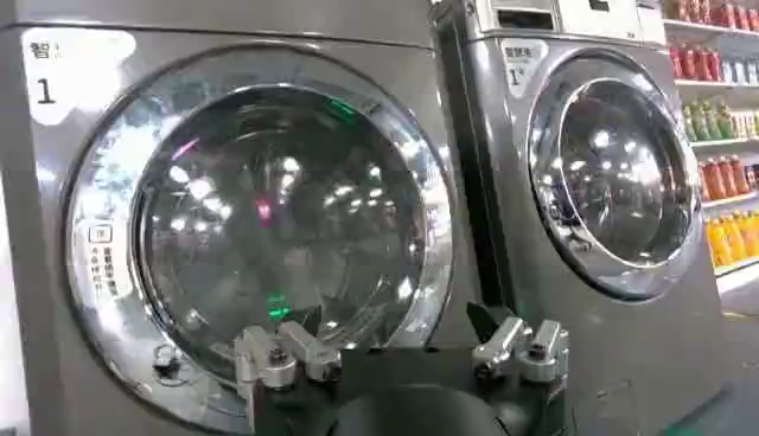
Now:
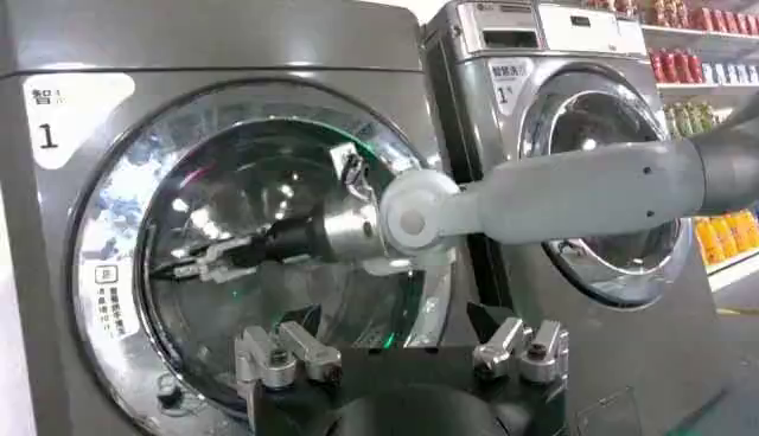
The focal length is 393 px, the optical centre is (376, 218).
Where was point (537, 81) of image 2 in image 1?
[551, 64]
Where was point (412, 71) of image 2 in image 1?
[421, 48]
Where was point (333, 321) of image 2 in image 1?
[333, 301]
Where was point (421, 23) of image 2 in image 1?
[434, 1]
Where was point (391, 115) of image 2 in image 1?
[399, 92]
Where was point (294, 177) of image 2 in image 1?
[297, 151]
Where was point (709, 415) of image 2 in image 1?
[709, 414]
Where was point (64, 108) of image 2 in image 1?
[63, 63]
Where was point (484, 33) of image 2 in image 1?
[498, 12]
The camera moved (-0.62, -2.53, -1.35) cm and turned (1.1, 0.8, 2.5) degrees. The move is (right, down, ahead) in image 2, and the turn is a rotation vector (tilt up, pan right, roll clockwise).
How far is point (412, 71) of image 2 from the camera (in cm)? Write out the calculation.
In image 1: (421, 48)
Lens distortion: small
Without the rotation = (421, 48) rotated by (-1.1, -0.8, -2.5) degrees = (408, 55)
Disparity in y = 55 - 71 = -16 px
Pixels from centre = 55 - 218 = -163 px
Depth = (focal length * move down - pixels from centre * move ahead) / disparity = (393 * (-2.53) - (-163) * (-1.35)) / (-16) = (-994.29 - 220.05) / (-16) = -1214.34 / (-16) = 75.9 cm
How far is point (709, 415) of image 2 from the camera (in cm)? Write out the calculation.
In image 1: (709, 414)
Lens distortion: small
Without the rotation = (709, 414) rotated by (-1.1, -0.8, -2.5) degrees = (711, 406)
Disparity in y = 406 - 415 = -9 px, too small to triangulate
Depth by eye: about 94.0 cm
